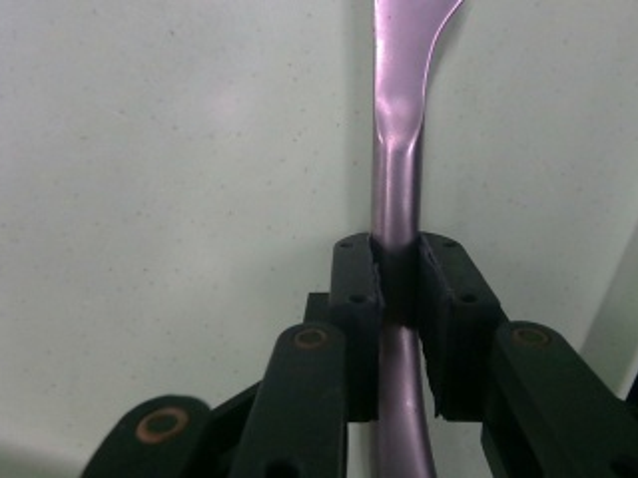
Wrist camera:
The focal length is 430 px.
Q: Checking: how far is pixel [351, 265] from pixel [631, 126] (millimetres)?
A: Roughly 88mm.
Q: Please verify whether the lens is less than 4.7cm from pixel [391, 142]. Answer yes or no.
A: No
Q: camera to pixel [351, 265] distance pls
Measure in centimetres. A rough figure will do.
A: The camera is 8cm from pixel [351, 265].
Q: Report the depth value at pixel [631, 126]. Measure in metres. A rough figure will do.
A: It's 0.11m away.
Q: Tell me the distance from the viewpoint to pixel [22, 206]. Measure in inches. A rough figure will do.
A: 4in, roughly.
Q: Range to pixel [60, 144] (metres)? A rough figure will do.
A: Estimated at 0.11m.
